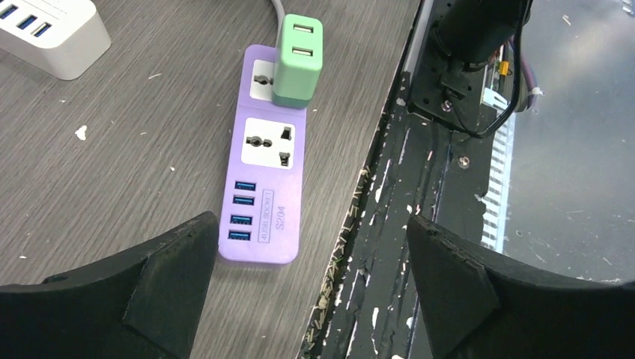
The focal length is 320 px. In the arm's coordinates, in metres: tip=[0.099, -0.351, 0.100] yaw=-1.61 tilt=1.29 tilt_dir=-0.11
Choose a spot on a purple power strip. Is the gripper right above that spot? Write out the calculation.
Purple power strip: at (258, 239)
Going straight down, the gripper lands at: (290, 244)
Gap right in the image ≈ -0.019 m
Gap up in the image ≈ 0.001 m
Image right, in the arm's axes = (cos(yaw), sin(yaw)) = (cos(-1.61), sin(-1.61)) = (-0.039, -0.999)
Image up, in the arm's axes = (-sin(yaw), cos(yaw)) = (0.999, -0.039)
Move = gap right × image right + gap up × image up = -0.019 × (-0.039, -0.999) + 0.001 × (0.999, -0.039) = (0.002, 0.019) m
Target = tip + move = (0.099, -0.351) + (0.002, 0.019) = (0.101, -0.332) m
Length of the move = √(0.002² + 0.019²) = 0.019 m
Lined up (within 0.02 m)? 0.019 < 0.02, so yes
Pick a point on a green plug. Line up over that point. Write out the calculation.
Green plug: at (298, 60)
Going straight down, the gripper lands at: (290, 244)
Gap right in the image ≈ -0.009 m (measured parallel to the ground, though from here the point appears right of the landing spot)
Gap up in the image ≈ 0.096 m
Image right, in the arm's axes = (cos(yaw), sin(yaw)) = (cos(-1.61), sin(-1.61)) = (-0.039, -0.999)
Image up, in the arm's axes = (-sin(yaw), cos(yaw)) = (0.999, -0.039)
Move = gap right × image right + gap up × image up = -0.009 × (-0.039, -0.999) + 0.096 × (0.999, -0.039) = (0.096, 0.005) m
Target = tip + move = (0.099, -0.351) + (0.096, 0.005) = (0.195, -0.346) m
Length of the move = √(0.096² + 0.005²) = 0.096 m
Already lined up (within 0.02 m)? 0.096 ≥ 0.02, so no
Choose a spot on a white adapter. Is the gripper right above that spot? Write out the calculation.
White adapter: at (54, 34)
Going straight down, the gripper lands at: (290, 244)
Gap right in the image ≈ -0.157 m
Gap up in the image ≈ 0.121 m
Image right, in the arm's axes = (cos(yaw), sin(yaw)) = (cos(-1.61), sin(-1.61)) = (-0.039, -0.999)
Image up, in the arm's axes = (-sin(yaw), cos(yaw)) = (0.999, -0.039)
Move = gap right × image right + gap up × image up = -0.157 × (-0.039, -0.999) + 0.121 × (0.999, -0.039) = (0.127, 0.152) m
Target = tip + move = (0.099, -0.351) + (0.127, 0.152) = (0.226, -0.199) m
Length of the move = √(0.127² + 0.152²) = 0.198 m
Lined up (within 0.02 m)? 0.198 ≥ 0.02, so no
